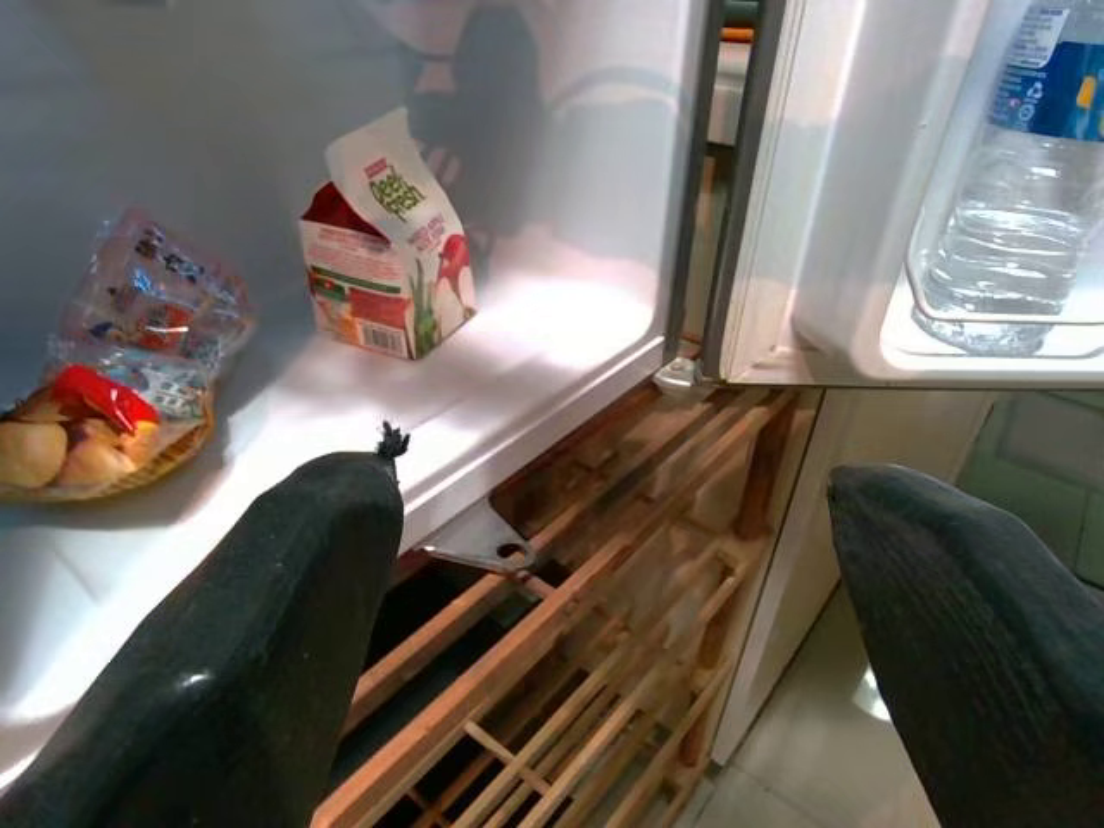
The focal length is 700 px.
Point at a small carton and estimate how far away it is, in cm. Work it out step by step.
Position in the image: (383, 242)
Endpoints: (328, 148), (428, 353)
Size in the image = √((428 - 328)² + (353 - 148)²) = 228 px
Actual size ≈ 11.2 cm
Distance from the camera = focal length · actual size / size in the image = 700 · 11.2 / 228 = 34.4 cm
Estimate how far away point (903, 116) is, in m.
0.287
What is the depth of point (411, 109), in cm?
44.7
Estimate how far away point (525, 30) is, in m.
0.387
